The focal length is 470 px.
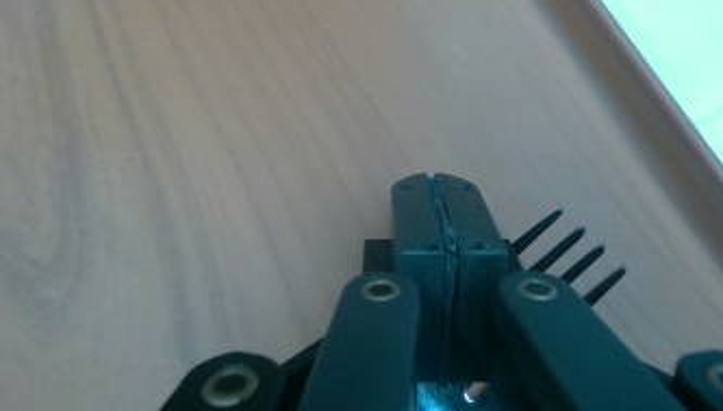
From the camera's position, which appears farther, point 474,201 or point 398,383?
point 474,201

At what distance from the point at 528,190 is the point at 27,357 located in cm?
12.1

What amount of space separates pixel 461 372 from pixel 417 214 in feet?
0.09

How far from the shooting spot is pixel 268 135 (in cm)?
12.1

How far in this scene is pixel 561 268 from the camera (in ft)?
0.36

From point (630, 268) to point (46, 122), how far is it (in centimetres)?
14.9

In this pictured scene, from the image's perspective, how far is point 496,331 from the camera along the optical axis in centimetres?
7.2

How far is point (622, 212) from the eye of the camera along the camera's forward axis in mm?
114

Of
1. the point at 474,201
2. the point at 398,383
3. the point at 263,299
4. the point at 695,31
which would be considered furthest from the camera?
the point at 695,31

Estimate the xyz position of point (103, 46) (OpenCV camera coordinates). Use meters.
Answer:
(-0.068, -0.042, 0.127)

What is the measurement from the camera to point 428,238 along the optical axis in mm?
77

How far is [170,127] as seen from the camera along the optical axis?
0.12 metres

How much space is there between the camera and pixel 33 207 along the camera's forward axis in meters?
0.12

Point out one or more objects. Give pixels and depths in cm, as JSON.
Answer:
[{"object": "slim dark fork", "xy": [567, 248], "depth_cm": 11.2}]

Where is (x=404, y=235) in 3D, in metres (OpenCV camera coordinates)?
(0.007, 0.005, 0.079)

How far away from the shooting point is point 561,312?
0.06 meters

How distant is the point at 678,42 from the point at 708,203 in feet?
0.17

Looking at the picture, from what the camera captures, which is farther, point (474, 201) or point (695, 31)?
point (695, 31)
